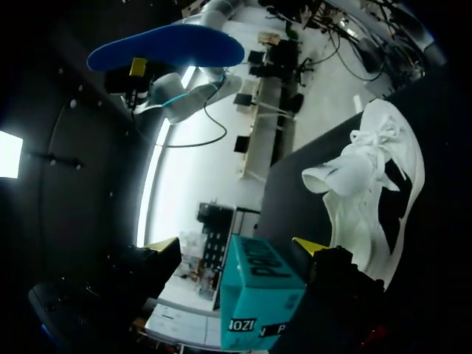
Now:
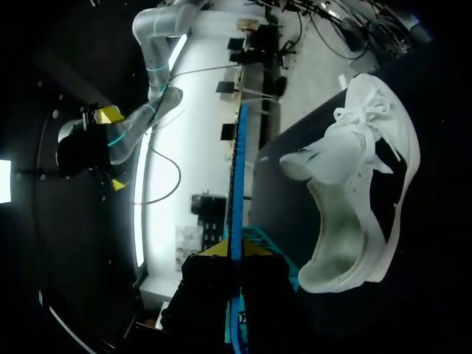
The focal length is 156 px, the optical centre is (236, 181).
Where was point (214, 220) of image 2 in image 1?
[219, 229]
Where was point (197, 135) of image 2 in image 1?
[211, 144]
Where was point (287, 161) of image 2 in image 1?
[308, 175]
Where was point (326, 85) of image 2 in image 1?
[341, 105]
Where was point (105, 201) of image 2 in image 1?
[112, 197]
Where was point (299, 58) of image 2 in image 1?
[316, 76]
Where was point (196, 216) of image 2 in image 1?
[202, 224]
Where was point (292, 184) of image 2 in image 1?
[304, 199]
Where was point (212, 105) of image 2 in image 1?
[228, 115]
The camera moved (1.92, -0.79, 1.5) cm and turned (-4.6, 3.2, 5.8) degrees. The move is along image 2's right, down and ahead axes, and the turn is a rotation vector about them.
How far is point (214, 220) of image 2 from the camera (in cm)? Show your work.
Same point in image 1: (219, 229)
Lens distortion: small
Corrected for the turn = (219, 229) rotated by (4.6, -3.2, -5.8) degrees = (215, 218)
Parallax in y = 218 − 220 = -2 px, too small to triangulate
Depth ≈ 275.8 cm
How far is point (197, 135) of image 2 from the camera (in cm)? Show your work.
Same point in image 1: (211, 144)
Lens distortion: small
Corrected for the turn = (211, 144) rotated by (4.6, -3.2, -5.8) degrees = (197, 133)
Parallax in y = 133 − 135 = -2 px, too small to triangulate
Depth ≈ 306.7 cm
